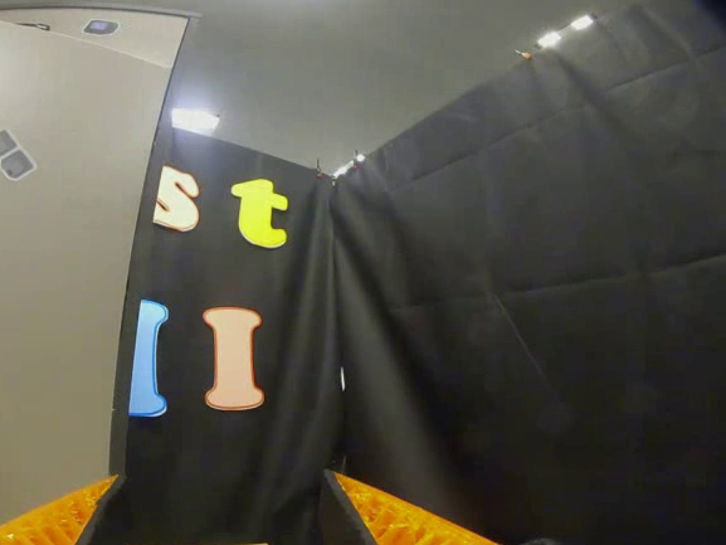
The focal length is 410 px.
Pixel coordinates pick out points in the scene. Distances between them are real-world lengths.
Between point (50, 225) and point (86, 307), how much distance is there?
97 mm

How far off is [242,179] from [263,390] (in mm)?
702

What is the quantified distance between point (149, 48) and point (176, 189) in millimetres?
599

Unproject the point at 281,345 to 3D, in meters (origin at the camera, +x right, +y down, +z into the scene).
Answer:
(-0.219, 0.226, 1.063)

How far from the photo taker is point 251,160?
1198mm

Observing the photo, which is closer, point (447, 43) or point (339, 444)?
point (339, 444)

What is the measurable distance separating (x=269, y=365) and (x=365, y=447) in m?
0.364

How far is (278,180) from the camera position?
1250 millimetres

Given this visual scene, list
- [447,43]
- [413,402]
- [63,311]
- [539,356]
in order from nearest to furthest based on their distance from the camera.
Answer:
[63,311] < [539,356] < [413,402] < [447,43]

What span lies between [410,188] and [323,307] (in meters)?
0.460

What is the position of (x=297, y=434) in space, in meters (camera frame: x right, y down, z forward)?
(-0.155, 0.497, 1.000)

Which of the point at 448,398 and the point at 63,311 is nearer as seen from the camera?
the point at 63,311

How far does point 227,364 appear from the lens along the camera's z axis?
0.934m

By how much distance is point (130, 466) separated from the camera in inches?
27.89

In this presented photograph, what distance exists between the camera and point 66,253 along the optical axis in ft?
0.964

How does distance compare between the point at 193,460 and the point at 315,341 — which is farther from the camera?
the point at 315,341

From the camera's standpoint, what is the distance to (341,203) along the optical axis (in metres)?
1.304

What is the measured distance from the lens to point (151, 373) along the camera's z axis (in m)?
0.785

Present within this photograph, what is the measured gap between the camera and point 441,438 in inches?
33.35

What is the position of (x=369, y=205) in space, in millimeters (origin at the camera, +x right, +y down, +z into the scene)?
(26, -224, 1199)

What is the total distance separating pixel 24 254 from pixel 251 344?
0.775m

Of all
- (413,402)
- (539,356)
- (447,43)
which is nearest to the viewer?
(539,356)

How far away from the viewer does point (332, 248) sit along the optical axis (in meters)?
1.272
